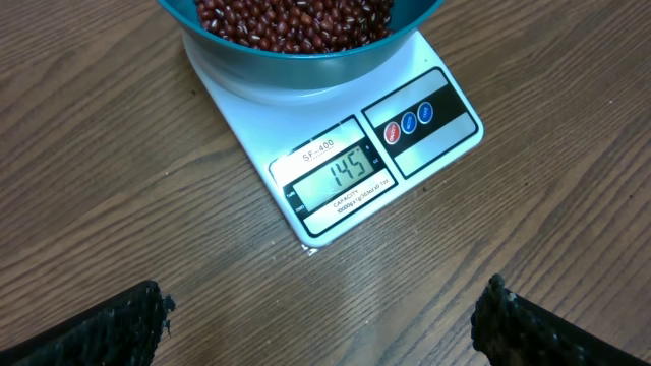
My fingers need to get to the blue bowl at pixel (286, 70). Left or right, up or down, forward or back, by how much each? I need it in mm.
18 to the left / 52 up / 92 forward
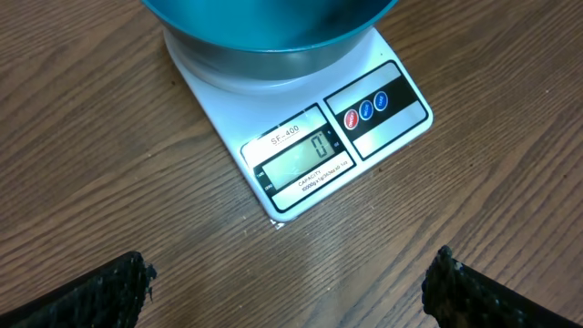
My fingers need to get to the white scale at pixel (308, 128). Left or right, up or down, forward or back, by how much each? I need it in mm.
12 to the right / 0 up / 137 forward
